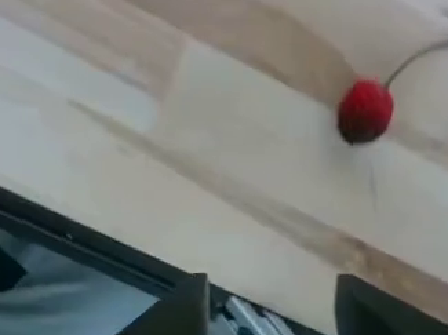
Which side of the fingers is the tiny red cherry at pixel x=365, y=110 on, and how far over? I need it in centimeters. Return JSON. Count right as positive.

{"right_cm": 4}

